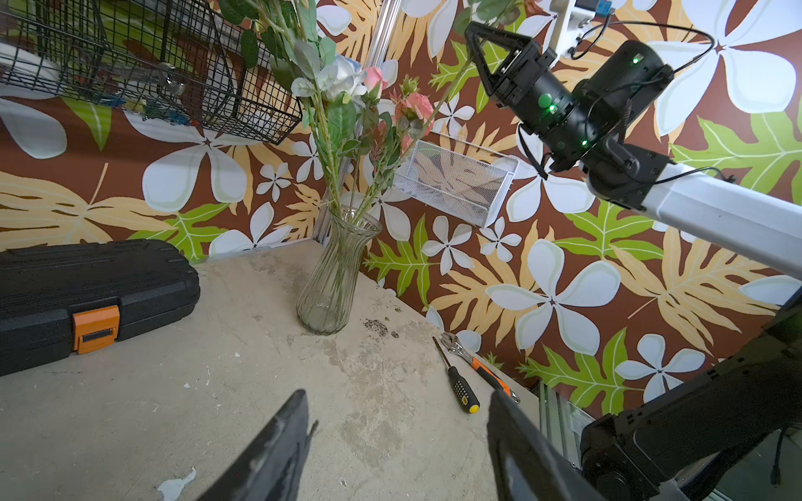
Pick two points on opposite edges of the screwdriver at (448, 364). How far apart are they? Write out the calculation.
Physical size ≈ 18.7 cm
Edges: (433, 336), (475, 413)
Apparent size = √((475 − 433)² + (413 − 336)²) = 88 px
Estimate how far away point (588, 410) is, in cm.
65.5
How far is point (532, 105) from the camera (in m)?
0.340
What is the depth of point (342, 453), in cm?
36.1
